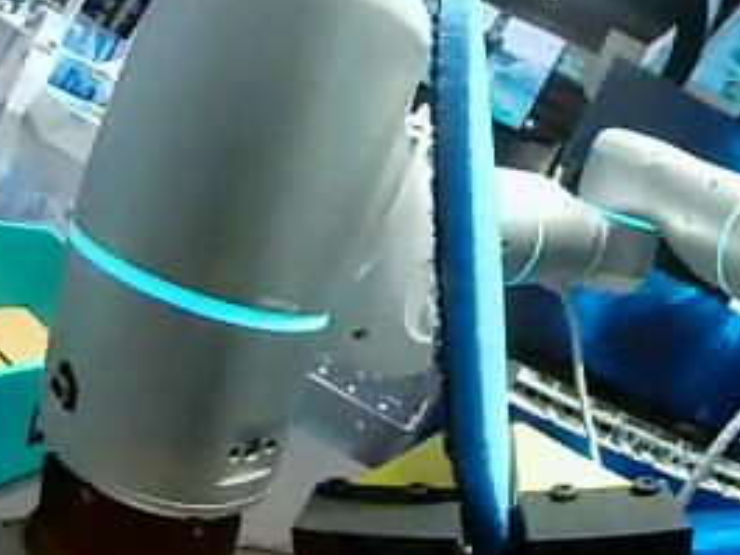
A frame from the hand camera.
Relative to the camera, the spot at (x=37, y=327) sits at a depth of 79.8cm.
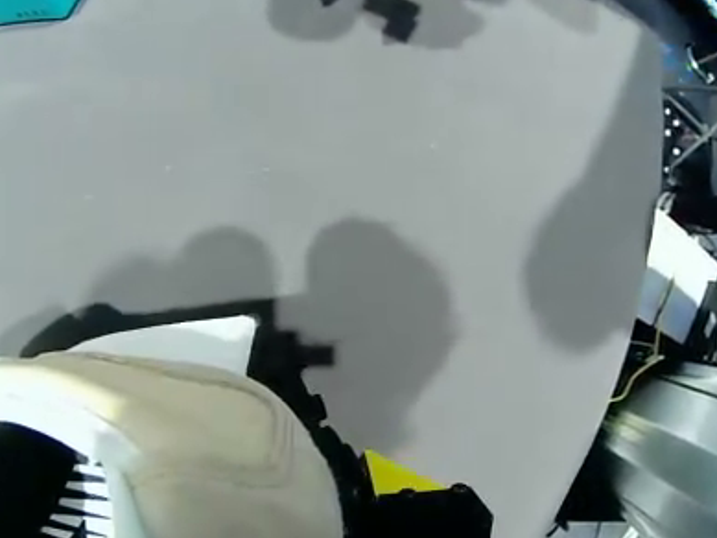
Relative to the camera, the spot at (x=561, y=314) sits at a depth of 29.8cm.
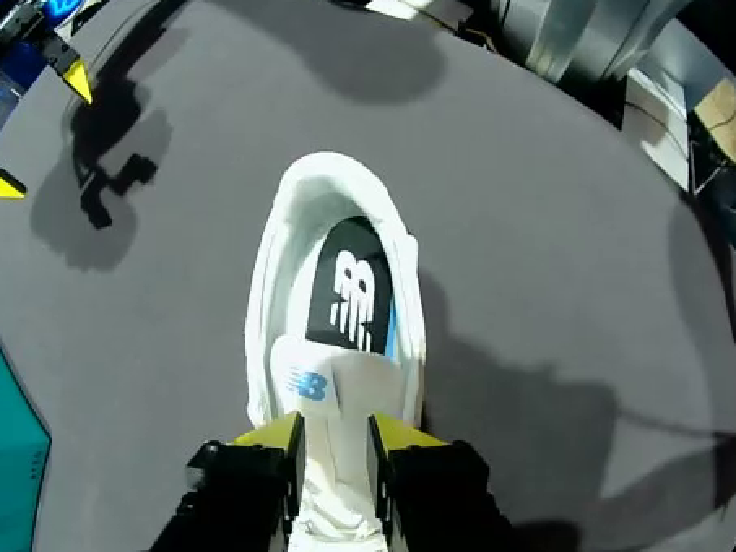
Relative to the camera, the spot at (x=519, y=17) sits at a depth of 47.5cm.
